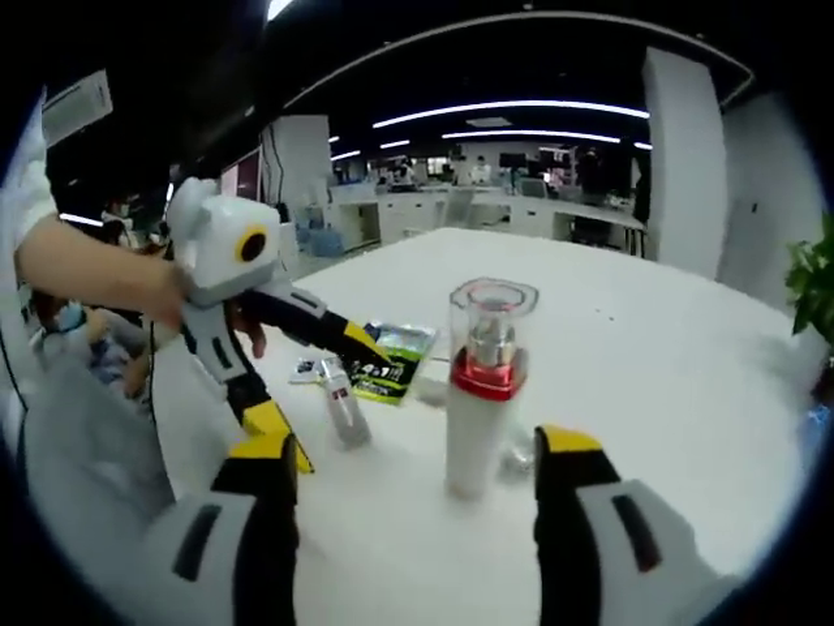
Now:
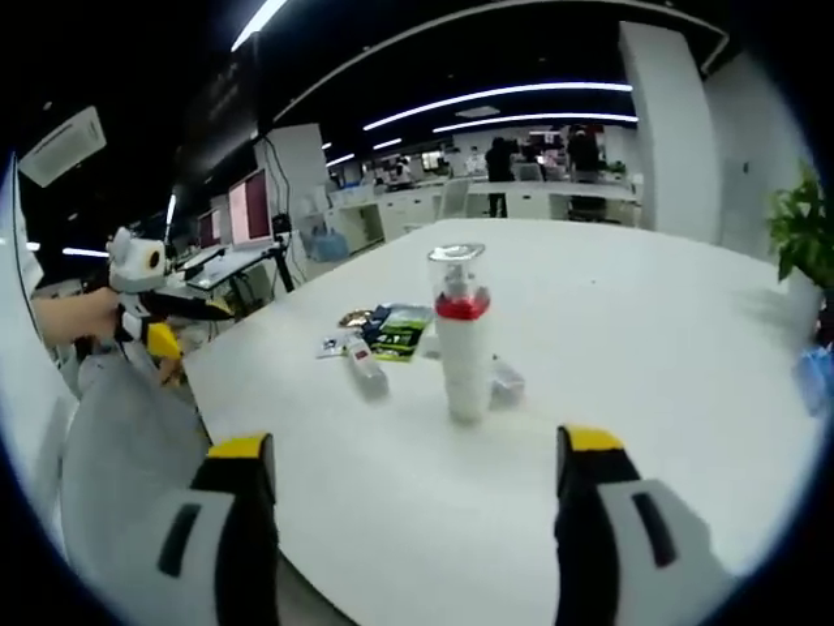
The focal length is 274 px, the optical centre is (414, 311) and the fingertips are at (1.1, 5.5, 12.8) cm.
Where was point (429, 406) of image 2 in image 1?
[420, 467]
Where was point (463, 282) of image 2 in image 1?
[497, 344]
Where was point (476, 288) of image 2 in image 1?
[512, 352]
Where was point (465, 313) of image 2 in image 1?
[496, 386]
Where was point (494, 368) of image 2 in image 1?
[512, 437]
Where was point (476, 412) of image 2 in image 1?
[479, 489]
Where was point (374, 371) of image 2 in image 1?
[355, 417]
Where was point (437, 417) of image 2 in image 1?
[428, 485]
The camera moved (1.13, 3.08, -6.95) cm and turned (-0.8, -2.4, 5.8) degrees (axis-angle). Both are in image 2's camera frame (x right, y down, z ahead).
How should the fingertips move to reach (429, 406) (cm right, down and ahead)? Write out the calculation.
Match in image 1: (420, 467)
Lens distortion: too large to triangulate
Depth by eye: about 28.1 cm
Right of the camera: about 1.6 cm
Down from the camera: about 10.1 cm
From the fingertips = (right, down, depth) - fingertips = (1.6, 10.1, 28.1) - (1.1, 5.5, 12.8) = (0.5, 4.6, 15.3) cm
Between the fingers? no
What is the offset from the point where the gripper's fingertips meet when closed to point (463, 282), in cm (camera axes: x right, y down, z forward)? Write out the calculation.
Match in image 1: (497, 344)
Lens distortion: small
Without the rotation = (497, 344) rotated by (0.8, 2.4, -5.8) degrees = (512, 331)
Disparity in x = 512 - 463 = 49 px
Pixels from centre = 512 - 414 = 98 px
Depth = (focal length * move right - pixels from centre * move ahead) / disparity = (274 * 1.13 - 98 * (-6.95)) / 49 = (309.62 - (-681.1)) / 49 = 990.72 / 49 = 20.2 cm
Right of the camera = (x - centre x) * depth / focal length = (463 - 414) * 20.2 / 274 = 3.6 cm
Down from the camera = (y - centre y) * depth / focal length = (282 - 311) * 20.2 / 274 = -2.1 cm
From the fingertips = (right, down, depth) - fingertips = (3.6, -2.1, 20.2) - (1.1, 5.5, 12.8) = (2.5, -7.6, 7.4) cm
Between the fingers? no
